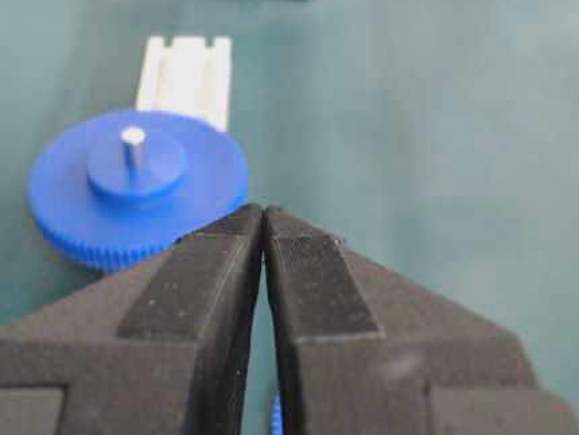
Between the larger blue gear at (136,187) and the pale rail at (185,80), the one that comes first in depth is the larger blue gear.
Measured from the camera, pixel (432,14) is 74 cm away.
The distance between the lens and pixel (256,169) is 56 cm.
